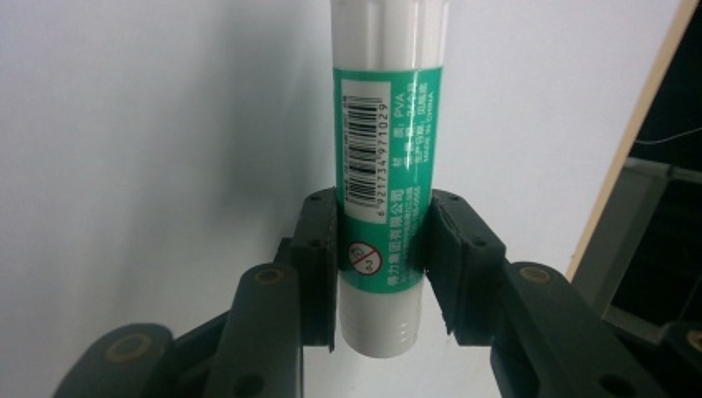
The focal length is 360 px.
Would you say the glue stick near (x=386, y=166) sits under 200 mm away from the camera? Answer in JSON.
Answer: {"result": true}
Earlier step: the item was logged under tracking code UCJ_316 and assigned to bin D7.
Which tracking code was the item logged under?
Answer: UCJ_316
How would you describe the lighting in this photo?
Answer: Dim, with soft shadows
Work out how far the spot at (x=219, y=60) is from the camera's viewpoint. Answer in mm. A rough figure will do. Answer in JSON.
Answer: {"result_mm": 96}
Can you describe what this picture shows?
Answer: A black two-fingered gripper holds a white tube with a green label in front of a plain pale surface, with a dark area at the right.
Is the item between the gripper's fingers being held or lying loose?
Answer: It is being held between the two gripper fingers.
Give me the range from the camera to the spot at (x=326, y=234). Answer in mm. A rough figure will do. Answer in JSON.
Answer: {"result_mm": 76}
